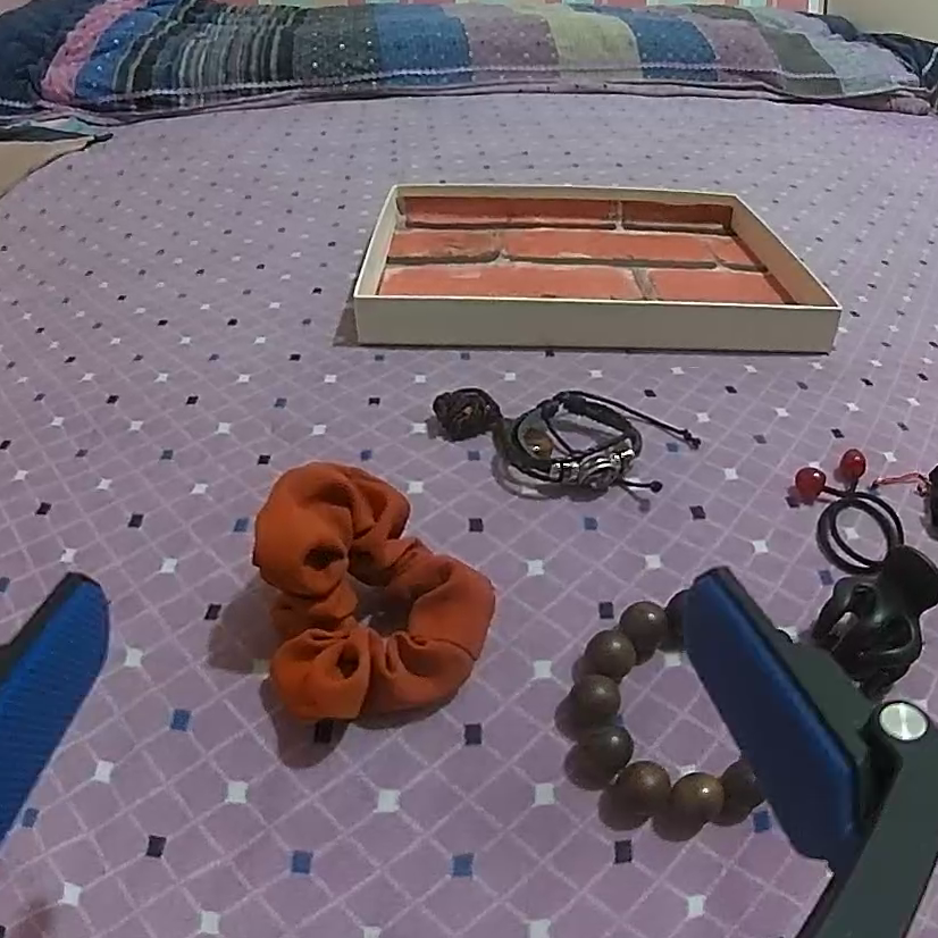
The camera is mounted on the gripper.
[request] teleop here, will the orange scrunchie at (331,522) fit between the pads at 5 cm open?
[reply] No
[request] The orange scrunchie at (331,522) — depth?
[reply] About 24.1 cm
